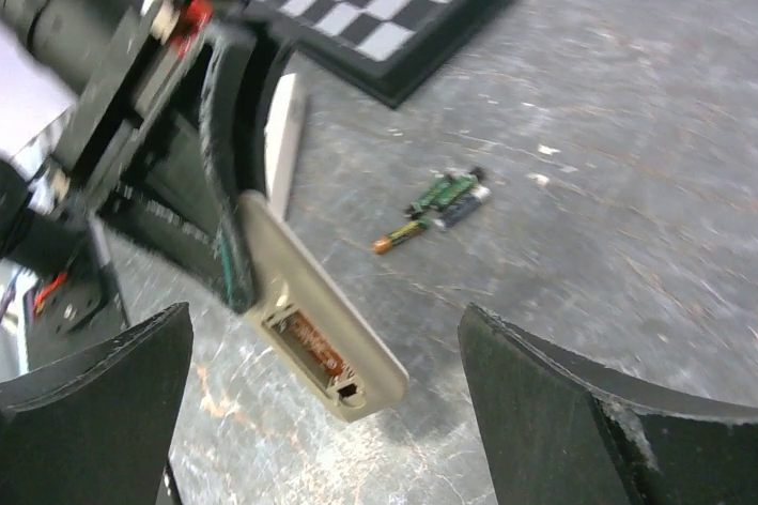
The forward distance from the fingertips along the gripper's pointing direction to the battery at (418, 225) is 14.4 centimeters.
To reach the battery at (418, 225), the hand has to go right.
